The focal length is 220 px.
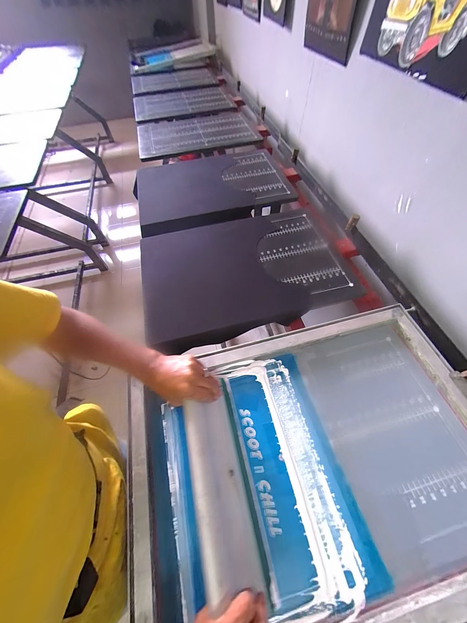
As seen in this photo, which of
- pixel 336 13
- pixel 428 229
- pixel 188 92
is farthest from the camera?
pixel 188 92

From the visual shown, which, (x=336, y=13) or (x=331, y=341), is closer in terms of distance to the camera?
(x=331, y=341)

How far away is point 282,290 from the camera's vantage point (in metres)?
0.631

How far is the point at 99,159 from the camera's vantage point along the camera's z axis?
2.125 m

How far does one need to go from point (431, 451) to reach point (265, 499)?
0.319 m

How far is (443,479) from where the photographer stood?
0.388 m

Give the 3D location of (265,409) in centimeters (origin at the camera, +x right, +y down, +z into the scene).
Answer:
(6.6, 20.4, 46.2)

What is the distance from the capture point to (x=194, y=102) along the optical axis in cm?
128.6

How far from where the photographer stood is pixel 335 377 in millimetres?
494

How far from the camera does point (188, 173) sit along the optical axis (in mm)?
934

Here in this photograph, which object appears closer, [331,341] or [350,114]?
[331,341]

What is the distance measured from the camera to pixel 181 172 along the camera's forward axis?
933 mm

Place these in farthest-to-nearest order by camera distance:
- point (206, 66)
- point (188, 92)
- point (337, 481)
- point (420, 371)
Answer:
point (206, 66) > point (188, 92) > point (420, 371) > point (337, 481)

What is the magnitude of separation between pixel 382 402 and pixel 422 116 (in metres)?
0.672

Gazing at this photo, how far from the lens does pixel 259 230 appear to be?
0.732 meters

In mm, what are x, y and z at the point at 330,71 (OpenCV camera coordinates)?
(324, -803, 743)

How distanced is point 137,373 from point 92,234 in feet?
6.393

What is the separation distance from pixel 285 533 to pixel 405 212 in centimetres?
79.4

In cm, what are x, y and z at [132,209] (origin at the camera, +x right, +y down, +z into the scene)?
(-114.0, -114.5, 250.6)

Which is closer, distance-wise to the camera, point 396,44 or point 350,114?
point 396,44

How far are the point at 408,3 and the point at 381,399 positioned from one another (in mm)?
862

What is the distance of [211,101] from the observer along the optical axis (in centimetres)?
127.2

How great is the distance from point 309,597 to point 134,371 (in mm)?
428
